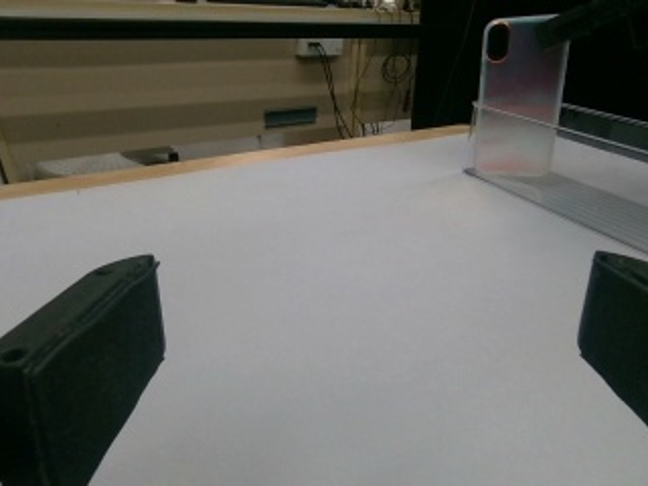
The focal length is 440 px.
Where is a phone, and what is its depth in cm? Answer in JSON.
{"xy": [521, 73], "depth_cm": 41.3}
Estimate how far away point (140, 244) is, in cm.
31.2
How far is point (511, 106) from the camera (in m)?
0.43
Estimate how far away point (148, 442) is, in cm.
17.5
